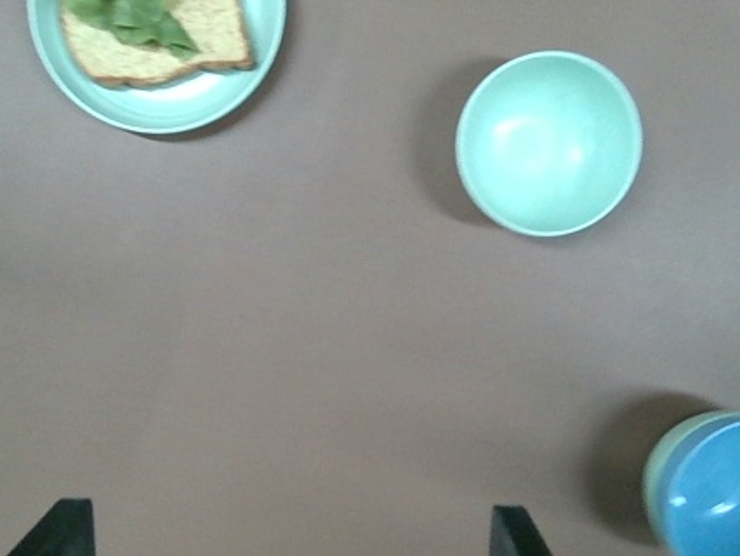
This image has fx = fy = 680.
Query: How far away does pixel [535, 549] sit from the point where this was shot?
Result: approximately 12.9 centimetres
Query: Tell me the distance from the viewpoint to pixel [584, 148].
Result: approximately 54.3 centimetres
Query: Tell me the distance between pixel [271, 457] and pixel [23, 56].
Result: approximately 39.3 centimetres
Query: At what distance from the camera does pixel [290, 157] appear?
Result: approximately 55.3 centimetres
